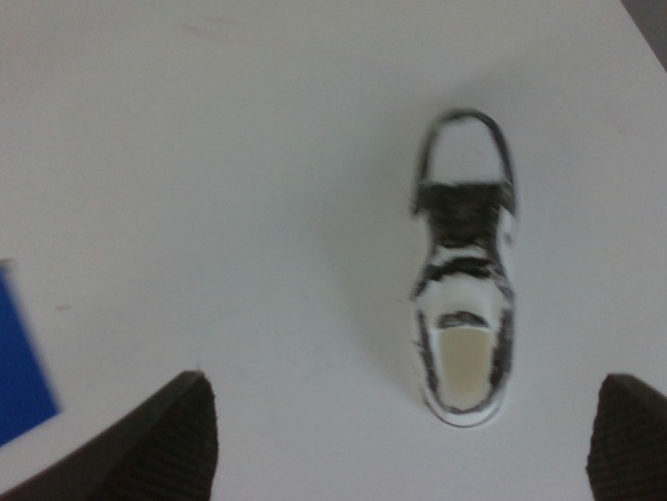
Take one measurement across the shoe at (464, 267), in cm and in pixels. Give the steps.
Real span ≈ 15.7 cm
Edge pixels: (464, 110), (464, 426)
Apparent span = 426 - 110 = 316 px
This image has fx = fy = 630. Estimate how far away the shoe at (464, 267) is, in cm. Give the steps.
Depth = focal length · real span / apparent span = 630 · 15.7 / 316 = 31.3 cm
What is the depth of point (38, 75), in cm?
42.1
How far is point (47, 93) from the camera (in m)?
0.417
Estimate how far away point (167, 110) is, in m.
0.399
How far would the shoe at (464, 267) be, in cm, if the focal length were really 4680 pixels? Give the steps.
Depth = focal length · real span / apparent span = 4680 · 15.7 / 316 = 232.5 cm
